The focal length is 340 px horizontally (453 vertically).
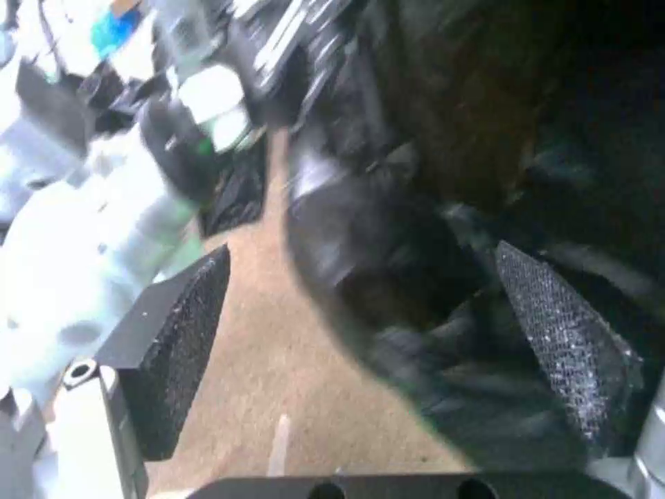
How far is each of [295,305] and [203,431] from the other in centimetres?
28.7

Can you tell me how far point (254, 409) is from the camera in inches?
27.51

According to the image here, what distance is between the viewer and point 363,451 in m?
0.590

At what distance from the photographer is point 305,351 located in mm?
690

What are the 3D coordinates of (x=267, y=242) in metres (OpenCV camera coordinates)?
(-0.162, -0.014, 0.819)

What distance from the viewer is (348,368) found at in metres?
0.645

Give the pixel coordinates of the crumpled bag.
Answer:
(429, 326)

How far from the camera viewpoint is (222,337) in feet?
2.561

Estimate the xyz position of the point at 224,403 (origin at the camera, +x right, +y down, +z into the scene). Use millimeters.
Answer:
(-240, 251, 729)

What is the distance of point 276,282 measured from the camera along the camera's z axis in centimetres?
77.1

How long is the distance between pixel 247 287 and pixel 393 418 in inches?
15.88

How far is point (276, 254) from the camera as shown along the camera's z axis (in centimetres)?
79.8

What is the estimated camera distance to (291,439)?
649mm
